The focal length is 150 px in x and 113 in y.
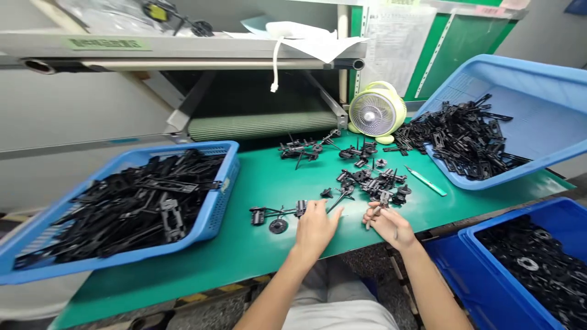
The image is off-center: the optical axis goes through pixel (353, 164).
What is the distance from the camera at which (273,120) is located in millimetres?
481

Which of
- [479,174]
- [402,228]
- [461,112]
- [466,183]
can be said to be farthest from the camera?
[461,112]

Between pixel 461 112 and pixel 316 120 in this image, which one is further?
pixel 461 112

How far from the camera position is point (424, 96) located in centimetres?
67.7

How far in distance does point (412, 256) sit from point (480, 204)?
12.60 inches

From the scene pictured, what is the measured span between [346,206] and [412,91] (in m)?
0.649

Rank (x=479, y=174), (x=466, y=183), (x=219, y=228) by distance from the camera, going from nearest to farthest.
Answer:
1. (x=219, y=228)
2. (x=466, y=183)
3. (x=479, y=174)

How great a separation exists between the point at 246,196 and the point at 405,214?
1.397 ft

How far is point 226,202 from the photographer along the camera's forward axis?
36.7cm

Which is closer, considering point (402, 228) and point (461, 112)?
point (402, 228)

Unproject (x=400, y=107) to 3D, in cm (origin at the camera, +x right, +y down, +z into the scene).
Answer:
(14.9, -24.0, 47.7)

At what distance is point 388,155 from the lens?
569mm

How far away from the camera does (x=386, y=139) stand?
1.946 feet

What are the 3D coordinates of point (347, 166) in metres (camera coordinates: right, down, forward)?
(-0.018, 0.012, 0.498)

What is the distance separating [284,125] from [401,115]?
38.5cm

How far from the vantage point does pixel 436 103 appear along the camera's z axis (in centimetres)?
60.9

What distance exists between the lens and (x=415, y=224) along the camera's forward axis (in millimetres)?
388

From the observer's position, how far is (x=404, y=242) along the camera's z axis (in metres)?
0.291

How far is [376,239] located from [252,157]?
1.673 feet

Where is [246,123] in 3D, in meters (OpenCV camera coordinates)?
(-0.334, -0.167, 0.467)

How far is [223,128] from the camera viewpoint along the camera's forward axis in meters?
0.454

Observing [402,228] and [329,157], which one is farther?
[329,157]

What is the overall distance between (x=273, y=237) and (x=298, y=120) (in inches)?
16.86
